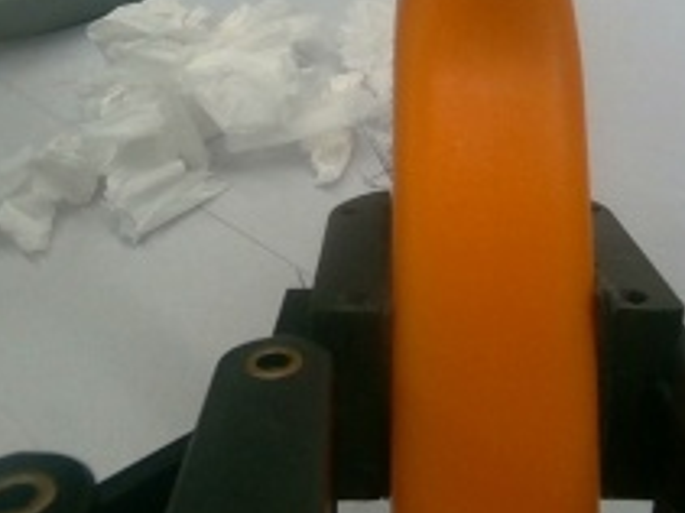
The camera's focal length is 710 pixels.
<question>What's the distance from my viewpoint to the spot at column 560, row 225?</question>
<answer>7.7 centimetres</answer>
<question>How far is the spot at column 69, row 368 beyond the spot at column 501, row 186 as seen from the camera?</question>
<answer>15.7 centimetres</answer>
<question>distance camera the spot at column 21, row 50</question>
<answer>37.0 centimetres</answer>
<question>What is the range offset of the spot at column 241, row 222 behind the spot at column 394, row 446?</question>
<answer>18.3 centimetres</answer>
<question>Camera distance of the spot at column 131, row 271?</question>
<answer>25.7 centimetres</answer>
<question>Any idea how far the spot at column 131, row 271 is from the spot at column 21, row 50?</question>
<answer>18.3 centimetres</answer>
